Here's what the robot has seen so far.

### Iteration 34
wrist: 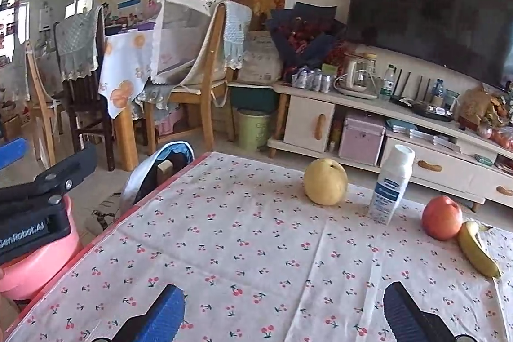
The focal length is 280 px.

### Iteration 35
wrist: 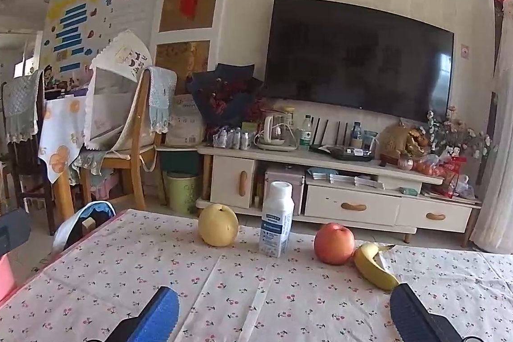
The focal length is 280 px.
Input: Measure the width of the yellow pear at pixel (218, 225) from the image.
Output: 8.0 cm
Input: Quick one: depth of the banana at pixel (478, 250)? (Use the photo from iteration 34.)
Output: 38.6 cm
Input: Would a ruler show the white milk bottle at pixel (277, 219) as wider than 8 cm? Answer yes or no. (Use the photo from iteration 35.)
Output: no
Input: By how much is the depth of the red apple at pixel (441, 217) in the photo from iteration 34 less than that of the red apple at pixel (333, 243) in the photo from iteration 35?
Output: 7.0 cm
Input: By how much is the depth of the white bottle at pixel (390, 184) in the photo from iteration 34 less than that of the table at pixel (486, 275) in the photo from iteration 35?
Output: 6.6 cm
